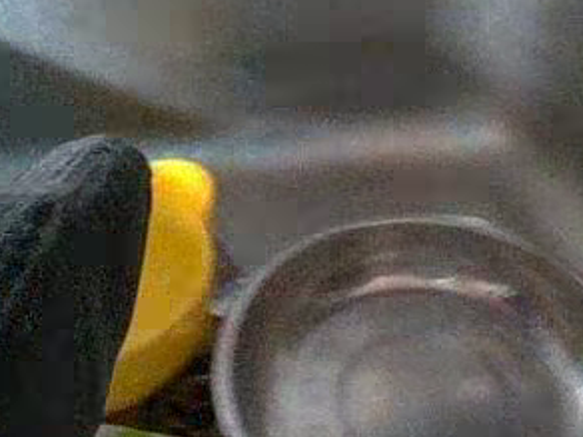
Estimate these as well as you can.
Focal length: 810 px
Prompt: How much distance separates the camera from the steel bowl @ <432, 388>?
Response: 32.2cm

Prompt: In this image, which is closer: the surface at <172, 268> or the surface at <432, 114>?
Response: The surface at <172, 268>

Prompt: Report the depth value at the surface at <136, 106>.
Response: 39.4cm

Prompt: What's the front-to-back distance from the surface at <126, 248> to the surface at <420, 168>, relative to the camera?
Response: 31.0cm

